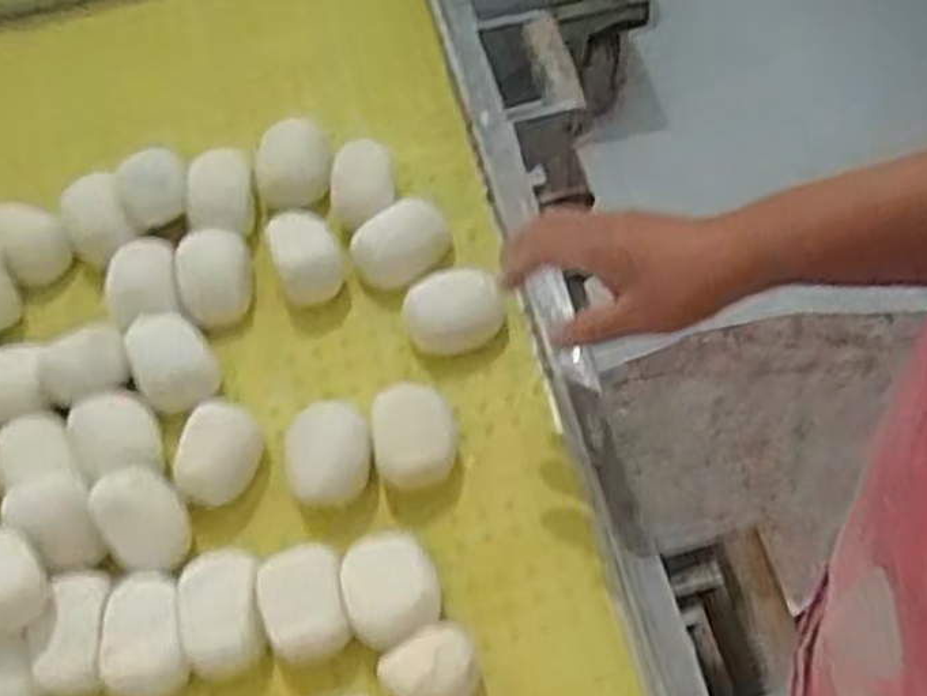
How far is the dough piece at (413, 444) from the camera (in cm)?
69.3
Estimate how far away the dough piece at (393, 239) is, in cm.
74.6
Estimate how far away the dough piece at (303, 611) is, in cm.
63.3
